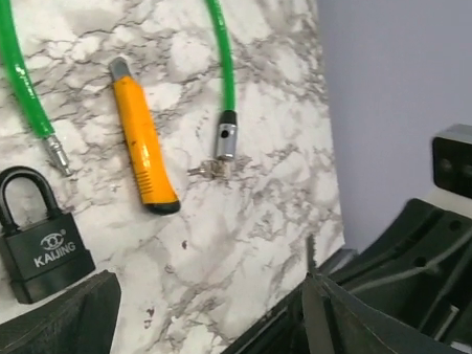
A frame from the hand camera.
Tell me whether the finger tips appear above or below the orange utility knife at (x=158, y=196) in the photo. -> below
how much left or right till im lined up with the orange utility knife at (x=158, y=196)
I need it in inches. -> left: 2.2 in
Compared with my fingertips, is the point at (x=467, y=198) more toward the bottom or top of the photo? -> top
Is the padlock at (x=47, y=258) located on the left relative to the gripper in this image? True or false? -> true
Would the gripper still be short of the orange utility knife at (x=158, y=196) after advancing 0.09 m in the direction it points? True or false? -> true
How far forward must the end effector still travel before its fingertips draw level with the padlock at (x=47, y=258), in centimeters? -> approx. 8.3 cm
